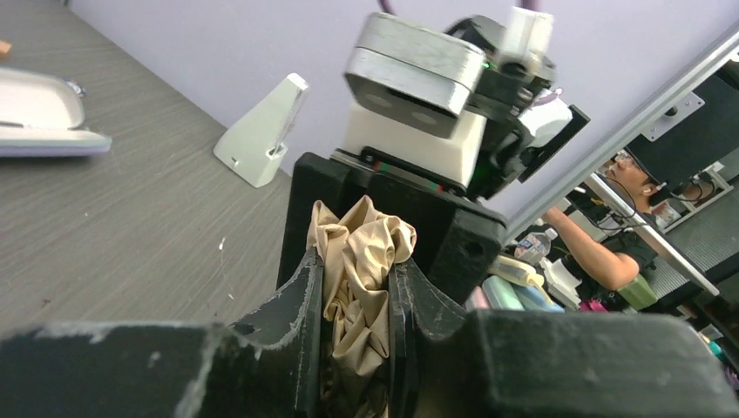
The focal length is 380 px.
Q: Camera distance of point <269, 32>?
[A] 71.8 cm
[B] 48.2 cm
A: A
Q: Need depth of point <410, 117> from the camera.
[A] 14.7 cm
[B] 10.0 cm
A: A
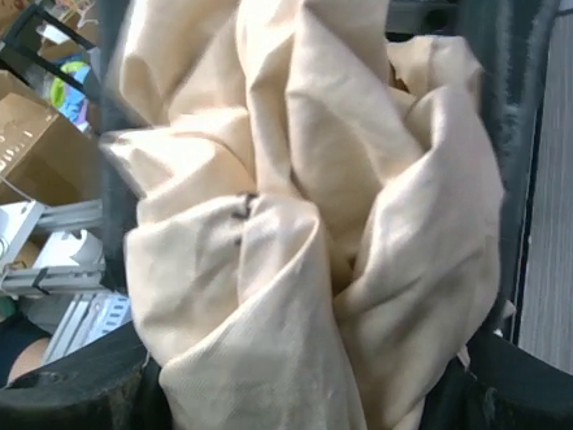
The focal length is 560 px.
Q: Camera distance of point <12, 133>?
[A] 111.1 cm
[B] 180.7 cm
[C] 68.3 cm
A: A
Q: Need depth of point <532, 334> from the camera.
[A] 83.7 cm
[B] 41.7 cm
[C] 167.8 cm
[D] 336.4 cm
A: B
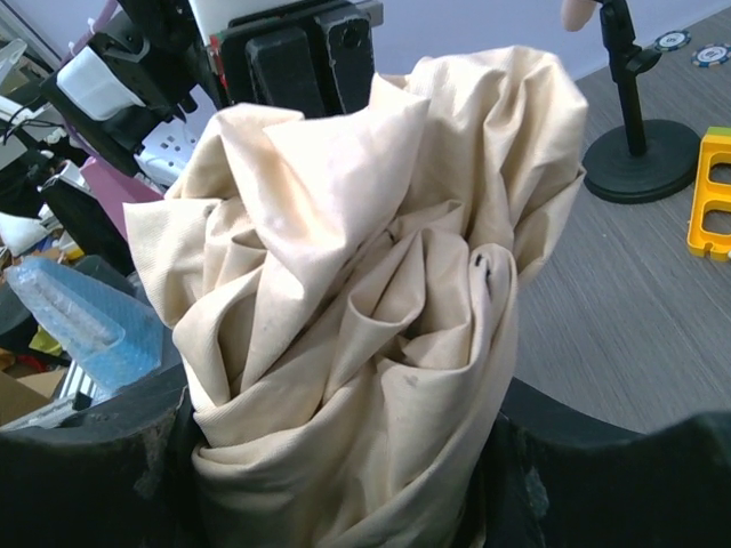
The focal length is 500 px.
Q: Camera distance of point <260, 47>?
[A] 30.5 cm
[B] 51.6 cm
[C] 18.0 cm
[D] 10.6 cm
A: C
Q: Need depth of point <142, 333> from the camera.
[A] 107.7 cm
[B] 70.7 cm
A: B
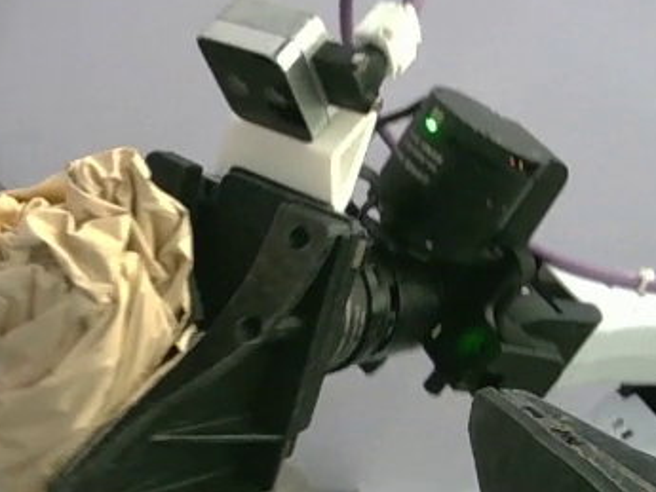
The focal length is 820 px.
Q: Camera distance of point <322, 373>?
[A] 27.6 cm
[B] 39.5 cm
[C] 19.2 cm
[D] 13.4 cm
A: A
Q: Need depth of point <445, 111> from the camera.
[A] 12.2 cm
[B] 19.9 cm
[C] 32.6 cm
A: C
